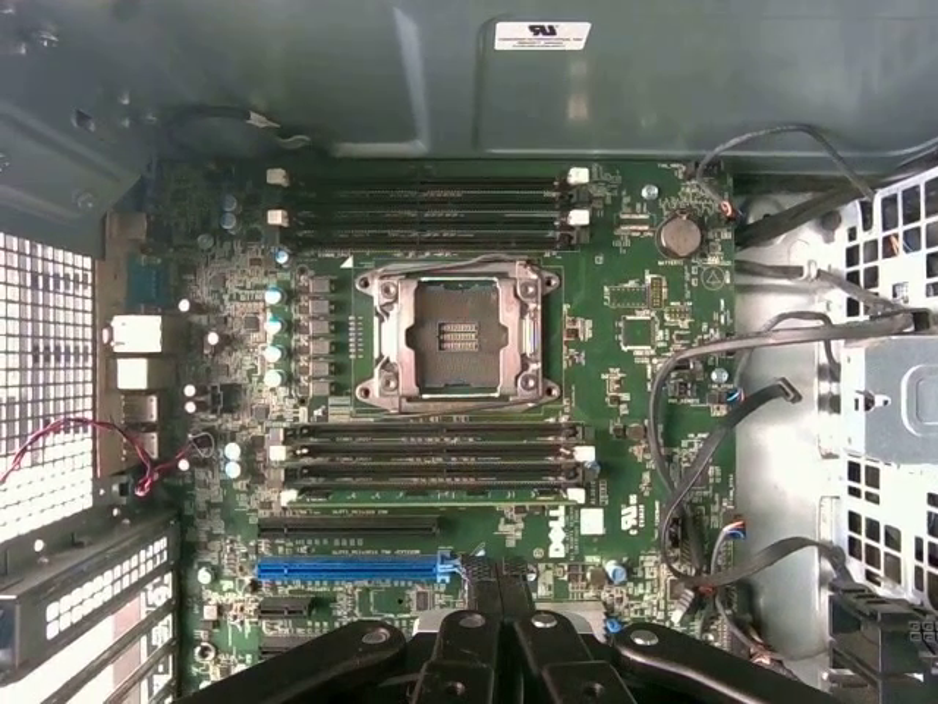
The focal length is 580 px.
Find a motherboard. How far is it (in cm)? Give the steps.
Pixel: (418, 348)
Edges: (150, 428), (648, 394)
Size in pixels = √((648 - 150)² + (428 - 394)²) = 499 px
Real size ≈ 25.2 cm
Depth = focal length · real size / size in pixels = 580 · 25.2 / 499 = 29.3 cm
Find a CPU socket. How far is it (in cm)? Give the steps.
Pixel: (458, 323)
Edges: (374, 335), (540, 335)
Size in pixels = 540 - 374 = 166 px
Real size ≈ 8.4 cm
Depth = focal length · real size / size in pixels = 580 · 8.4 / 166 = 29.3 cm
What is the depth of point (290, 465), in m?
0.287
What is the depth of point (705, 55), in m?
0.203
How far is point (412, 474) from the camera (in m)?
0.296
